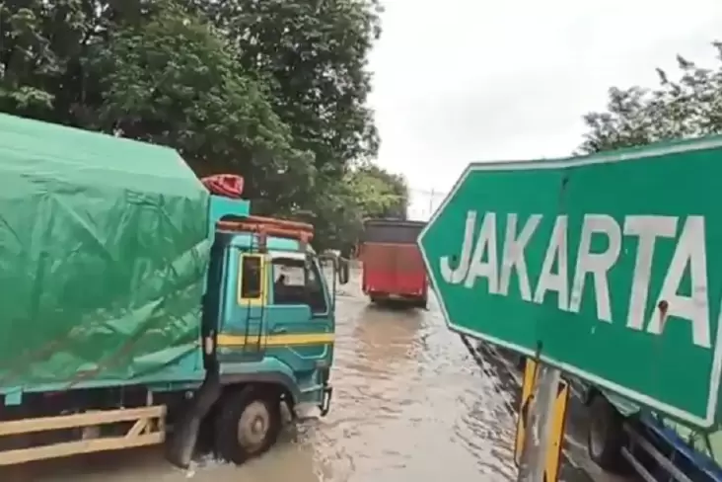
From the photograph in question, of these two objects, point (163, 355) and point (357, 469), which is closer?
point (163, 355)

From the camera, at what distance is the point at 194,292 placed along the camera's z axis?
5684 millimetres

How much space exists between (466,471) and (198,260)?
333 cm

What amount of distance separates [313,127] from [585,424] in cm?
1168

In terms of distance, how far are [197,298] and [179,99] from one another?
28.8 feet

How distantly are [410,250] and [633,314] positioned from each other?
18323mm

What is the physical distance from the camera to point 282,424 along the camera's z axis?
689cm

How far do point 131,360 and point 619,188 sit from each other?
15.3 ft

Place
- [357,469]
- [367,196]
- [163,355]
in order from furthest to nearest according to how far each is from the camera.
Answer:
[367,196]
[357,469]
[163,355]

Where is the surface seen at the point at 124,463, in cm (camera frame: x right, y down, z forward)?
(-203, 191, 600)

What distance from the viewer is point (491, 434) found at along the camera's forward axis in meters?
8.19

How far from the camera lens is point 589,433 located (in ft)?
23.4

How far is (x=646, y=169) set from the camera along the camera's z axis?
121cm

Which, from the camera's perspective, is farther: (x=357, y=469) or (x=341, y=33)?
(x=341, y=33)

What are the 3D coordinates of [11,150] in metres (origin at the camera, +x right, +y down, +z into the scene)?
(-2.37, -0.61, 4.75)

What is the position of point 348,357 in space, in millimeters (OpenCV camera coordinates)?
(-214, 2016, 12164)

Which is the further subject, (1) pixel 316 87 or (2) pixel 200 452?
(1) pixel 316 87

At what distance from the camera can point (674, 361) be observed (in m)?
1.08

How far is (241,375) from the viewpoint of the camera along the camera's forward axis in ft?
19.4

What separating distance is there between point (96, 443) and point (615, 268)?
4.92 meters

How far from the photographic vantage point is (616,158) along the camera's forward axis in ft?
4.23

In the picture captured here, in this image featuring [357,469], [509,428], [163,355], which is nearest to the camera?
[163,355]

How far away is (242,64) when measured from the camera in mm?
17328
